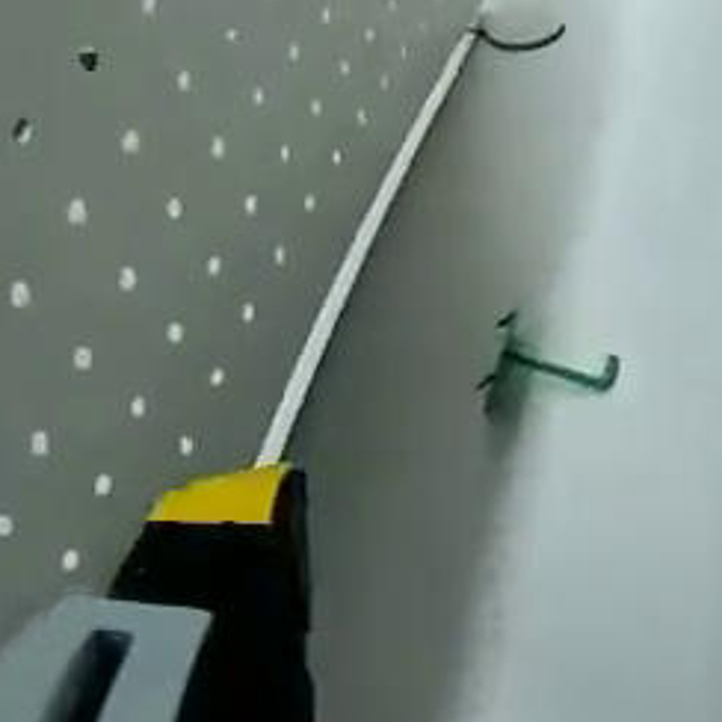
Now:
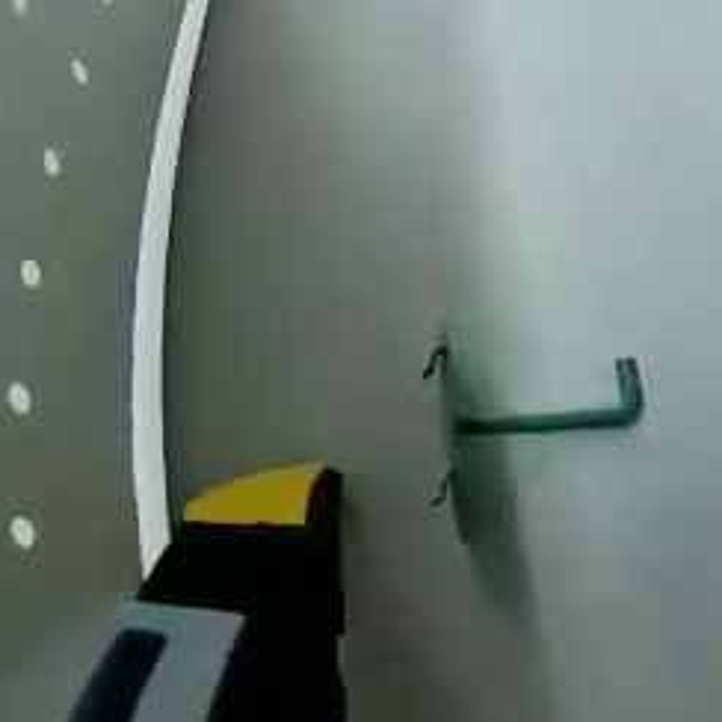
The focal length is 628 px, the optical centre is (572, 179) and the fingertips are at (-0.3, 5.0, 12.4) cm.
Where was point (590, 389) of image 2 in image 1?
[587, 362]
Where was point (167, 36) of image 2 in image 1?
[389, 146]
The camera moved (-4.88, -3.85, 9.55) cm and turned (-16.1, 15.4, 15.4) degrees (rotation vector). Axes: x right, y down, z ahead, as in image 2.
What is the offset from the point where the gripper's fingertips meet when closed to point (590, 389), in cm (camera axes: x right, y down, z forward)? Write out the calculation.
Match in image 1: (587, 362)
Lens distortion: small
With the camera's turn undone = (587, 362) rotated by (16.1, -15.4, -15.4) degrees = (443, 196)
Parallax in y = 196 − 389 = -193 px
Pixels from centre = 196 − 179 = 17 px
Depth = (focal length × move down − pixels from centre × move ahead) ÷ parallax = (628 × (-3.85) − 17 × 9.55) ÷ (-193) = (-2417.8 − 162.35) ÷ (-193) = -2580.15 ÷ (-193) = 13.4 cm
Right of the camera ≈ 0.4 cm
Down from the camera ≈ 4.7 cm
From the fingertips = (right, down, depth) − fingertips = (0.4, 4.7, 13.4) − (-0.3, 5.0, 12.4) = (0.7, -0.3, 1.0) cm
Between the fingers? maybe
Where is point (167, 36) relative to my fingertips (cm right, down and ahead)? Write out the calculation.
Match in image 1: (389, 146)
Lens distortion: too large to triangulate
Depth by eye ≈ 16.1 cm
Right of the camera ≈ -12.5 cm
Down from the camera ≈ -4.4 cm
From the fingertips = (right, down, depth) − fingertips = (-12.5, -4.4, 16.1) − (-0.3, 5.0, 12.4) = (-12.2, -9.4, 3.7) cm
Between the fingers? no
